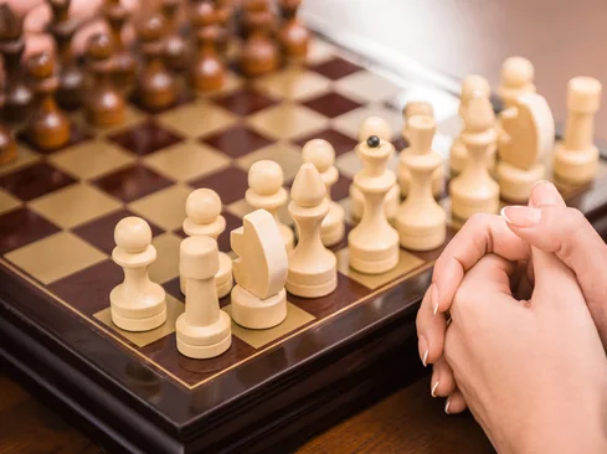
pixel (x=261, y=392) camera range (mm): 723
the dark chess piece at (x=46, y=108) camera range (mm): 909
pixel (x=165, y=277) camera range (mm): 797
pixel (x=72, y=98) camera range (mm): 955
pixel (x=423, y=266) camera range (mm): 806
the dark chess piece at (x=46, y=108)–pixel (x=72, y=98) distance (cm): 5
